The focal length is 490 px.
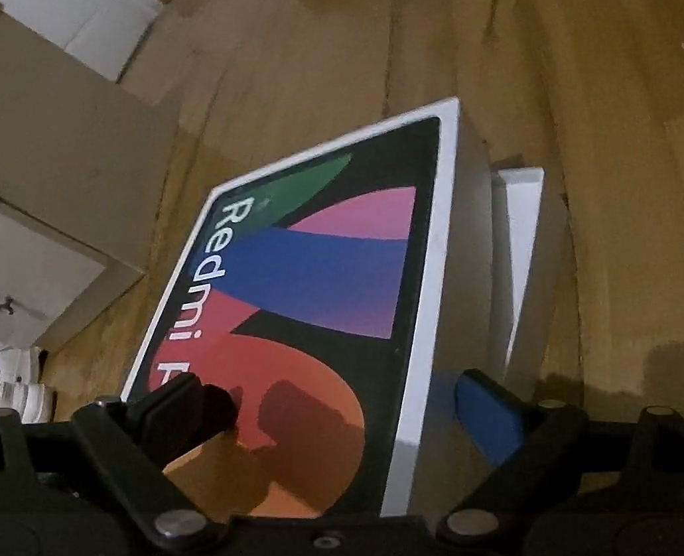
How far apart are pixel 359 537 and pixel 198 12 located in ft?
3.944

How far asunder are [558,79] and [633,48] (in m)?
0.054

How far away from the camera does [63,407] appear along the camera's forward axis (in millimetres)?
584

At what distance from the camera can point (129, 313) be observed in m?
0.543

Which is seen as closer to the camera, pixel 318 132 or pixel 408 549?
pixel 408 549

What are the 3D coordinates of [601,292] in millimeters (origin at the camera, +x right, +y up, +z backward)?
(120, -7, -208)

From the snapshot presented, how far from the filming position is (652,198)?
205 mm

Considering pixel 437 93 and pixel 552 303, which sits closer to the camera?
pixel 552 303

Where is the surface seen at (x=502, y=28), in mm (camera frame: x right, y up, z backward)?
(121, 184, -320)

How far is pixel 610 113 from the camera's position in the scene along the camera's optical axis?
0.236m

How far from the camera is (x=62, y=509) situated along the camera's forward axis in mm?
54

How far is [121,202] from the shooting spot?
568 millimetres

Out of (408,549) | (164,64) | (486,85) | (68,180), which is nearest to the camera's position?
(408,549)

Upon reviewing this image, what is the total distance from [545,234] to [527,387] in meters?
0.069

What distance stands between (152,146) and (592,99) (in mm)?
584

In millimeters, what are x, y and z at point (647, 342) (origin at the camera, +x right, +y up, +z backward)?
(132, -28, -184)

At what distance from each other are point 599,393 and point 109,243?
520mm

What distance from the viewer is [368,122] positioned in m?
0.376

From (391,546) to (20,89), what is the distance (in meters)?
0.653

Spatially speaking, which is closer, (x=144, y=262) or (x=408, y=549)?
(x=408, y=549)

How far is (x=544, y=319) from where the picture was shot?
8.39 inches

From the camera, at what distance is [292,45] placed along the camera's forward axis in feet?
1.789

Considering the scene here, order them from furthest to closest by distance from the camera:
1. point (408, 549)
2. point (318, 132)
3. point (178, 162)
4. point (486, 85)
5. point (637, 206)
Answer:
point (178, 162), point (318, 132), point (486, 85), point (637, 206), point (408, 549)
